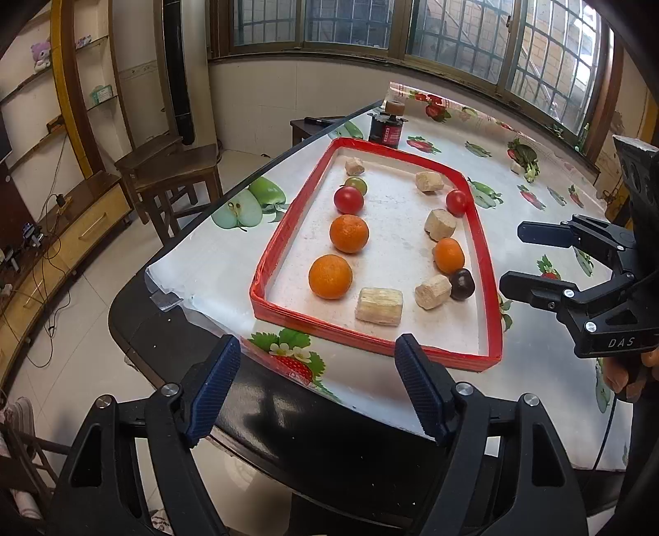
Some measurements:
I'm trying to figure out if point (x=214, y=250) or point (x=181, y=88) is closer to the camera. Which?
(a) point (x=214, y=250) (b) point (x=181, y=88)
a
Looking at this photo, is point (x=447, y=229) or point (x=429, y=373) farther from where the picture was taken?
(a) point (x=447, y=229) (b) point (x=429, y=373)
a
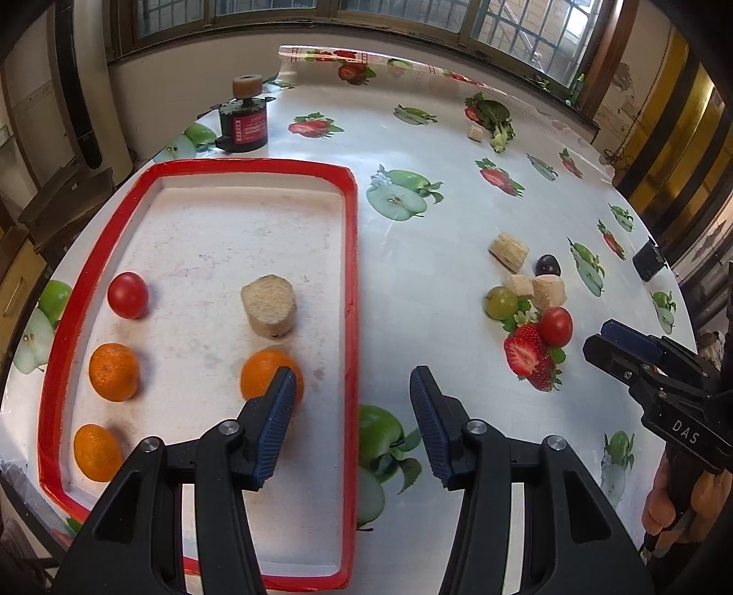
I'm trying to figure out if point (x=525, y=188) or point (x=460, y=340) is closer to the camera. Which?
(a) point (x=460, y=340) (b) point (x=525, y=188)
a
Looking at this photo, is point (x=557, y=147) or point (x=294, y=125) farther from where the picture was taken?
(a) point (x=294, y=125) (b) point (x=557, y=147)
b
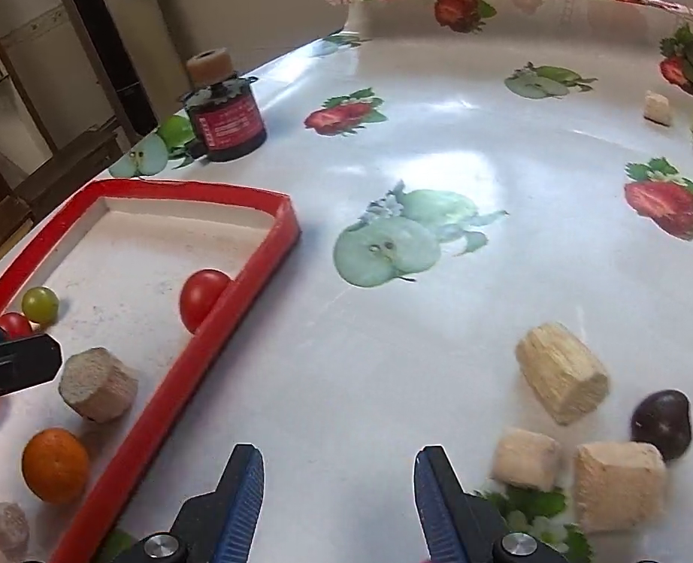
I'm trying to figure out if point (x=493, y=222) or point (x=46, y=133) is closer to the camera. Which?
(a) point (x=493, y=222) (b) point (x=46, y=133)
a
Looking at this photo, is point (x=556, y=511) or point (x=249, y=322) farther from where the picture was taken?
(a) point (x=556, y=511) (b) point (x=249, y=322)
b
